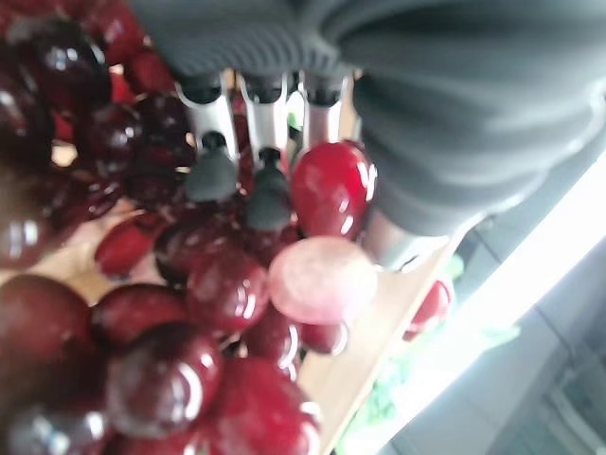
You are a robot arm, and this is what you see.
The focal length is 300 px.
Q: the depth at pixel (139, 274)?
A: 114 mm
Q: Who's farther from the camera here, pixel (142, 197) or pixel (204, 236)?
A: pixel (142, 197)
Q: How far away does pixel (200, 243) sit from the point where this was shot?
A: 99 mm
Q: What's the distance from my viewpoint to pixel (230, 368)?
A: 88 mm
